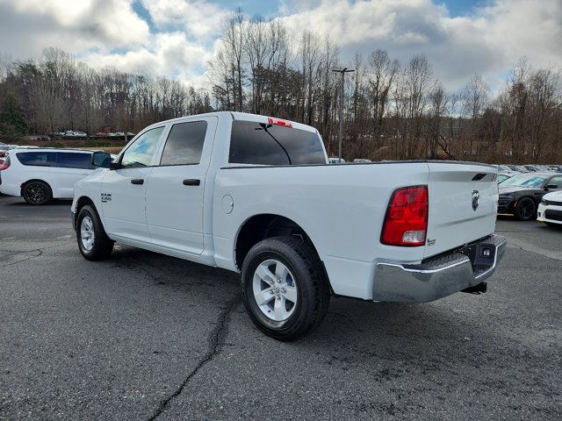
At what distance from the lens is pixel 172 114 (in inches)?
3004

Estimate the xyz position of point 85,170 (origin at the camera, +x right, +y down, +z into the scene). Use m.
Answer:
(-6.72, -1.37, 13.19)

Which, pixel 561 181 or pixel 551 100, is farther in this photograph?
pixel 551 100

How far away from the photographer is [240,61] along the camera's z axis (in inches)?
1855

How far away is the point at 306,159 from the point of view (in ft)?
15.2

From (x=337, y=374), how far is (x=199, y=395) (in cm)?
95

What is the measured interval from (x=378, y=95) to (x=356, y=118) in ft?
16.4

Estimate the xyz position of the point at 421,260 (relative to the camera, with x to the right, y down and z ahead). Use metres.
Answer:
(0.95, 0.34, 2.59)

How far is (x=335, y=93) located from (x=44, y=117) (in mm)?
49365

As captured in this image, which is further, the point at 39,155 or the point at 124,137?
the point at 124,137

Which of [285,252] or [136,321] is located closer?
[285,252]

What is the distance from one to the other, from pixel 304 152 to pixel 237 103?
4575 centimetres

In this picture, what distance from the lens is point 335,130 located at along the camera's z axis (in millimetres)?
52031

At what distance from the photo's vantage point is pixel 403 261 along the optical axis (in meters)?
2.54

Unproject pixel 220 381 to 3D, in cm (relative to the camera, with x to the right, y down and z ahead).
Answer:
(-41, 116, 260)

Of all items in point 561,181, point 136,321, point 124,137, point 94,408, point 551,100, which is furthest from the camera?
point 124,137

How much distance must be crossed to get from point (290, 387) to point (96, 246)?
408 centimetres

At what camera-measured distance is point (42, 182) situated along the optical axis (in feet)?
41.5

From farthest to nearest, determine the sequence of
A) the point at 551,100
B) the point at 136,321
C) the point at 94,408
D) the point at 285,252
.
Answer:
the point at 551,100, the point at 136,321, the point at 285,252, the point at 94,408

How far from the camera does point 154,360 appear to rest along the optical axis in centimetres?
285

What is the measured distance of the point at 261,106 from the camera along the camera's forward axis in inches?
1932

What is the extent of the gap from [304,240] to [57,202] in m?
13.4

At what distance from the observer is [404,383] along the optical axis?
2.60m
